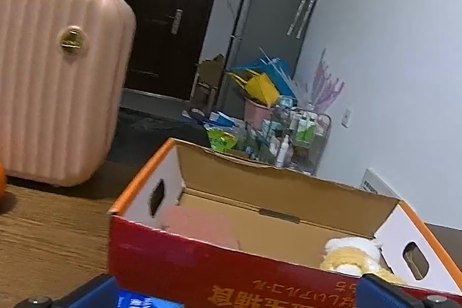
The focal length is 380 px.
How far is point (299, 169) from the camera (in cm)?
207.8
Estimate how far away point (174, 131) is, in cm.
117.3
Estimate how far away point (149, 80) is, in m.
4.426
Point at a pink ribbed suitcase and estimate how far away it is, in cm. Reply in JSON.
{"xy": [11, 69], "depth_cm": 32.9}
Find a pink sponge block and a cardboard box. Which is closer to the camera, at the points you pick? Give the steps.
Pink sponge block: pixel (197, 225), depth ≈ 36.0 cm
Cardboard box: pixel (283, 215), depth ≈ 49.5 cm
Compare the depths: 36.0 < 49.5
Closer to the camera: pink sponge block
